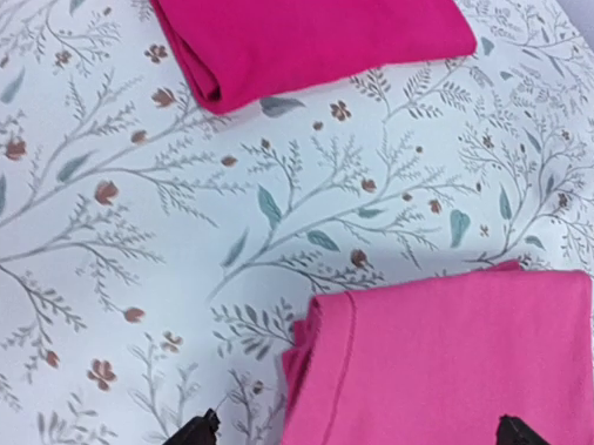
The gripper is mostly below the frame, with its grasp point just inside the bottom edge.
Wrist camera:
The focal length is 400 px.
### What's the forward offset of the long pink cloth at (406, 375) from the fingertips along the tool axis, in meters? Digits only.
0.091

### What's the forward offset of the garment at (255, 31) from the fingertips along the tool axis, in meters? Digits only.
0.212

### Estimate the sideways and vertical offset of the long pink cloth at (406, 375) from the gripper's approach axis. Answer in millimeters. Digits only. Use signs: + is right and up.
[27, -67]

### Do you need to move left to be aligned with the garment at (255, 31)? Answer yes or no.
yes

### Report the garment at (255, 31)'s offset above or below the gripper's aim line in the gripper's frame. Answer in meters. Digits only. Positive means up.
0.109

